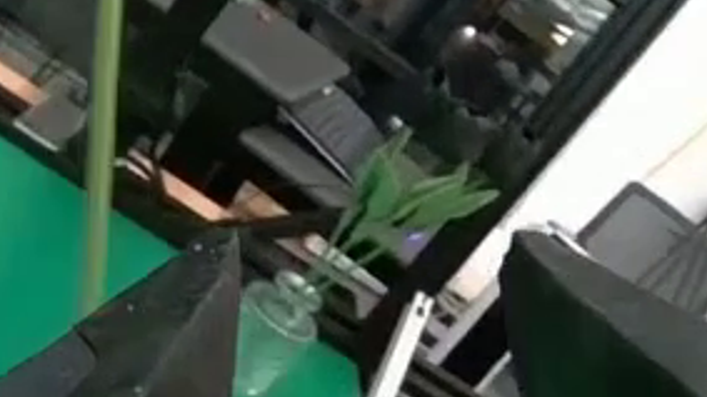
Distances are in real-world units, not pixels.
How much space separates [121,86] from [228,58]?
0.412 metres

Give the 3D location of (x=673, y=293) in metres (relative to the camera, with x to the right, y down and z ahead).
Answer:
(1.266, 0.372, 3.362)

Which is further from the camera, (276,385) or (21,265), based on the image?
(276,385)

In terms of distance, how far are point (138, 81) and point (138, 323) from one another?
75.4cm

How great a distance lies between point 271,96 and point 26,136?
44.1cm

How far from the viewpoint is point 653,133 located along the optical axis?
3.479 meters

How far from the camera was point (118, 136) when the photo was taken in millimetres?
844

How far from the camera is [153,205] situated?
87.8 centimetres

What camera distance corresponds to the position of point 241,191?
1176mm

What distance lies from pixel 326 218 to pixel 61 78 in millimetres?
409

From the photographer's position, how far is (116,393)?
64 mm

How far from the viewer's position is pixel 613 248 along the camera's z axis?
3362 millimetres

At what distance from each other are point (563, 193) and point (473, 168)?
305.5cm

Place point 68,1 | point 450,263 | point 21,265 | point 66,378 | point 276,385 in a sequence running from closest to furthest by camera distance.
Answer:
point 66,378 → point 21,265 → point 276,385 → point 450,263 → point 68,1

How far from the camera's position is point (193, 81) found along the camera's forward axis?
1208mm

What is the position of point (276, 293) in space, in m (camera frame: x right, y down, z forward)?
(-0.071, 0.084, 0.735)

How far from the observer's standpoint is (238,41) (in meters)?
1.288

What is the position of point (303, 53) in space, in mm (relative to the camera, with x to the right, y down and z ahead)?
(-96, -273, 1505)

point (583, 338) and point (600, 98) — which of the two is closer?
point (583, 338)

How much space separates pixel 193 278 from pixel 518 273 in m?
0.041

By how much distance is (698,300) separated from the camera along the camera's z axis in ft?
10.994

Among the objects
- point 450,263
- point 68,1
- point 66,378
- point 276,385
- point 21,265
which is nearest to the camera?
point 66,378

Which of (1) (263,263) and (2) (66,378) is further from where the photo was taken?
(1) (263,263)
